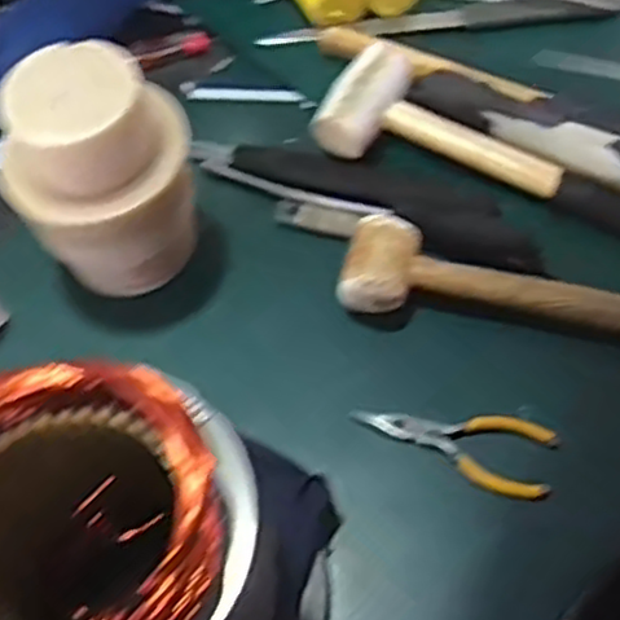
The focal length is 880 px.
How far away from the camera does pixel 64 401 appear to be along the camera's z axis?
39.8cm

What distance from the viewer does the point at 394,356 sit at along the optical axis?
0.57 metres

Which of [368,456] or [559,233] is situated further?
[559,233]

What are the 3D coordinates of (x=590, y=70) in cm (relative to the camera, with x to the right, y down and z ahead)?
(20.1, -17.1, 64.4)

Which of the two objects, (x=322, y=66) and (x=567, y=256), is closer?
(x=567, y=256)

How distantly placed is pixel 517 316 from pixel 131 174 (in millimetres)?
257

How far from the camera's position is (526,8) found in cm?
72.4

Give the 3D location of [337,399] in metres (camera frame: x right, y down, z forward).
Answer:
(0.017, 0.058, 0.564)

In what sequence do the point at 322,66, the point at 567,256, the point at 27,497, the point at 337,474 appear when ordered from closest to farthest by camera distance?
the point at 27,497 → the point at 337,474 → the point at 567,256 → the point at 322,66

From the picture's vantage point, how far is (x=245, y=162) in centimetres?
66.6

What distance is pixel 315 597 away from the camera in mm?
493

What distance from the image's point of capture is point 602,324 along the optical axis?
559 mm

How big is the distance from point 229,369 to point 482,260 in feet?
0.62

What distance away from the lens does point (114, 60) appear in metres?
0.52

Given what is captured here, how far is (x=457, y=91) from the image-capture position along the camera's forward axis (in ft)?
2.15

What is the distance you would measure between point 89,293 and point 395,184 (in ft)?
0.75

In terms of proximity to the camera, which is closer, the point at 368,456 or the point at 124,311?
the point at 368,456

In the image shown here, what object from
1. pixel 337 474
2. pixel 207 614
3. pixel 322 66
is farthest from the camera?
pixel 322 66

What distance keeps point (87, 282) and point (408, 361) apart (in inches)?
8.81

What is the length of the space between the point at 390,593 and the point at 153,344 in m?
0.23

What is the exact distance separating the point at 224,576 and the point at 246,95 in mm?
457

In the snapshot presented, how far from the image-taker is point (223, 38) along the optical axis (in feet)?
2.45

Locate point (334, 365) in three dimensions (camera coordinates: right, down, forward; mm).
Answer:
(16, 37, 577)
